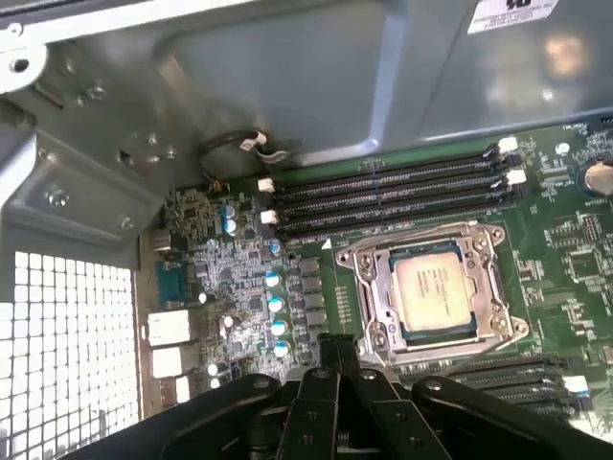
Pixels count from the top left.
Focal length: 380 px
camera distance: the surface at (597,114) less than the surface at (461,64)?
Nope
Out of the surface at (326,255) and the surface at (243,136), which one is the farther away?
surface at (326,255)
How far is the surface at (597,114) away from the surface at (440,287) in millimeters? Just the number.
146
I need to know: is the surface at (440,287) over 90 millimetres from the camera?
Yep
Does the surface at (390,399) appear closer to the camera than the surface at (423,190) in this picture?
Yep
